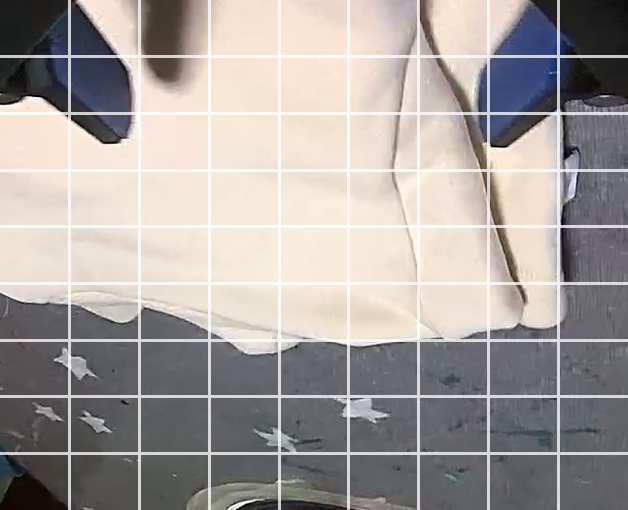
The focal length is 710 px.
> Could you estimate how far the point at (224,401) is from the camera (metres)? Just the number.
0.342
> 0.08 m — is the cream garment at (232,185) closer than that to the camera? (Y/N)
N
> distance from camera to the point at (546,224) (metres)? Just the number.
0.173
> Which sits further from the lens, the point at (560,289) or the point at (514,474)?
point at (514,474)
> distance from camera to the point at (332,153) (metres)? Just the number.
0.173
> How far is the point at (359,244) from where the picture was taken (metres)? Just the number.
0.192
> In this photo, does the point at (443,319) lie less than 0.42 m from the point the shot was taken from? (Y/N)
Y
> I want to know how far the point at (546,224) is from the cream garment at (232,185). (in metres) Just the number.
0.085
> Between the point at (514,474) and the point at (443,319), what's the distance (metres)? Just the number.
0.150
